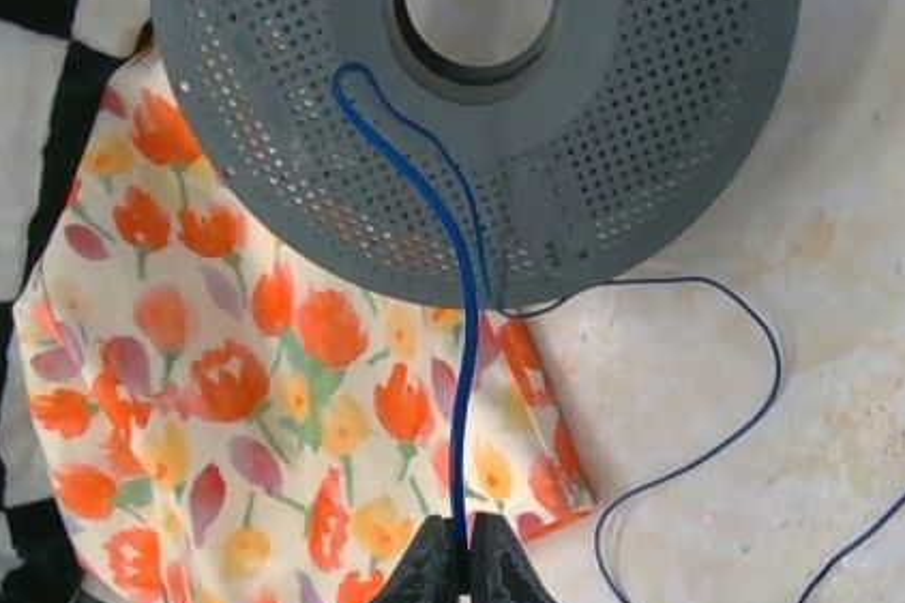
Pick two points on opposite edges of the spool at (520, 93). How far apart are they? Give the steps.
Physical size ≈ 19.0 cm
Edges: (176, 93), (777, 93)
Size in pixels = 777 − 176 = 601 px
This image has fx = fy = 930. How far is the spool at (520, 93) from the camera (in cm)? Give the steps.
Depth = focal length × physical size ÷ size in pixels = 930 × 19.0 ÷ 601 = 29.4 cm
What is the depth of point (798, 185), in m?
0.35
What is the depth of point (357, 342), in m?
0.44
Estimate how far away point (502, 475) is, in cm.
38.0
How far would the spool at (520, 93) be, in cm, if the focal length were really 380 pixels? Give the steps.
Depth = focal length × physical size ÷ size in pixels = 380 × 19.0 ÷ 601 = 12.0 cm
